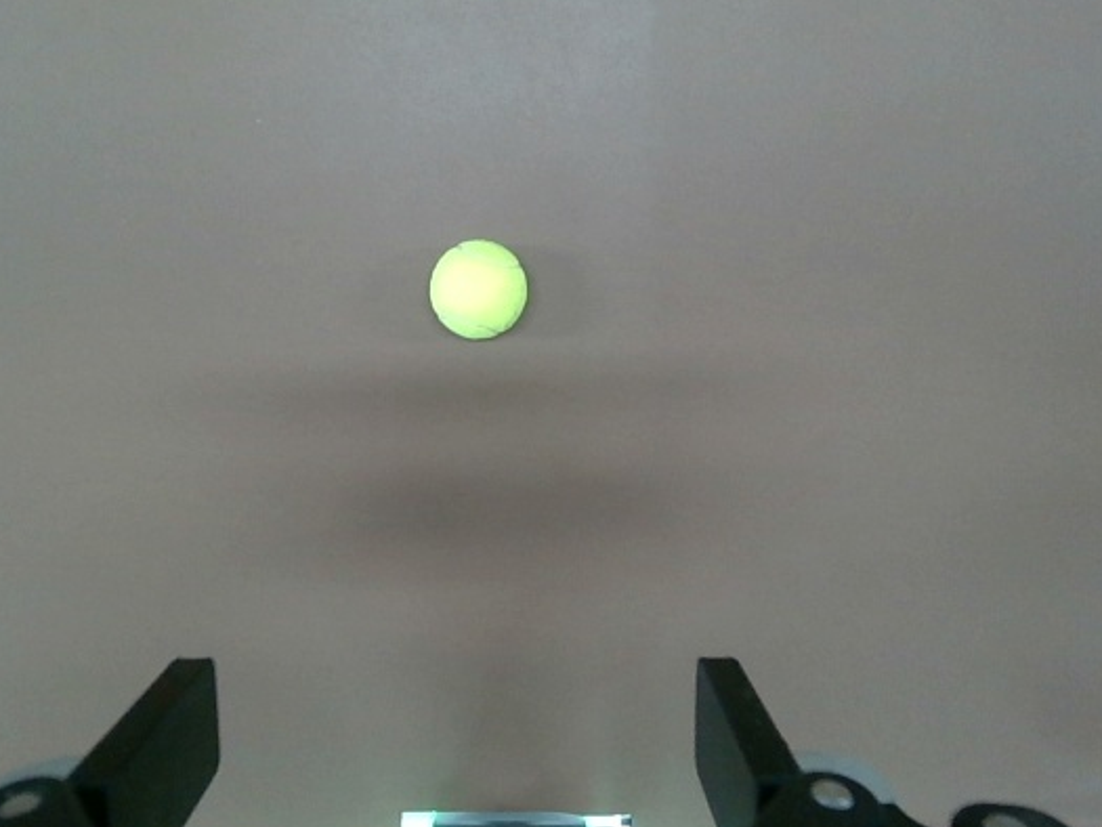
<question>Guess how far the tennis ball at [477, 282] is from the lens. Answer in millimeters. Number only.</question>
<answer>531</answer>
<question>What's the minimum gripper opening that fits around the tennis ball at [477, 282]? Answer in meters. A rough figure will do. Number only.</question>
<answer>0.06</answer>
